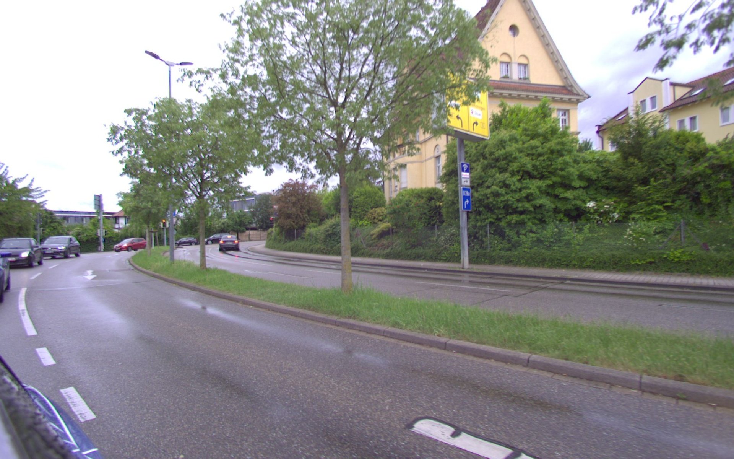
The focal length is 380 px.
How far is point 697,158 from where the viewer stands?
44.2ft

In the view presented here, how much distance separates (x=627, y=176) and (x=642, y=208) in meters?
1.35

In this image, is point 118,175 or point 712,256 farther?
point 118,175

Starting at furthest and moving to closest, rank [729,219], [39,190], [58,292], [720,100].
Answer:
[39,190], [729,219], [58,292], [720,100]

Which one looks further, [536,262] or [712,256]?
[536,262]

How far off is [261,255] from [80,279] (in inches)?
651

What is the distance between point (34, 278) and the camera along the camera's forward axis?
1474cm

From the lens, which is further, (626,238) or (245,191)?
(626,238)

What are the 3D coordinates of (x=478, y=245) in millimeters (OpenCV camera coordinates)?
(5129, 742, 16779)

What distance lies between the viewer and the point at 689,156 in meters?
13.4

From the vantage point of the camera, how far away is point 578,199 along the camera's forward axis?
15.3 metres

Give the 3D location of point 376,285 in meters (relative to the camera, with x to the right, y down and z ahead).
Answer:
(0.43, 1.61, 10.97)

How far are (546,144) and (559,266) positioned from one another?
4758 mm

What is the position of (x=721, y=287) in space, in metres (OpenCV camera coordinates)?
(9.13, 1.46, 9.66)

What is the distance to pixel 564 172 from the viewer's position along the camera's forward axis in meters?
15.1

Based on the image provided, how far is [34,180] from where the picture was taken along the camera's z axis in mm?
32893

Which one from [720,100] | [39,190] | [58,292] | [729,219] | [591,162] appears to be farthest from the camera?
[39,190]

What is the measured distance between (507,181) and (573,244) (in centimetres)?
343

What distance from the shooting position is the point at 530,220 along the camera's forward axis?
51.2ft

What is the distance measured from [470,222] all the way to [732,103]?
42.9ft

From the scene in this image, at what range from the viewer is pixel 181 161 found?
1082cm

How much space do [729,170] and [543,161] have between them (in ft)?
18.7

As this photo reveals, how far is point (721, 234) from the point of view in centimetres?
1228
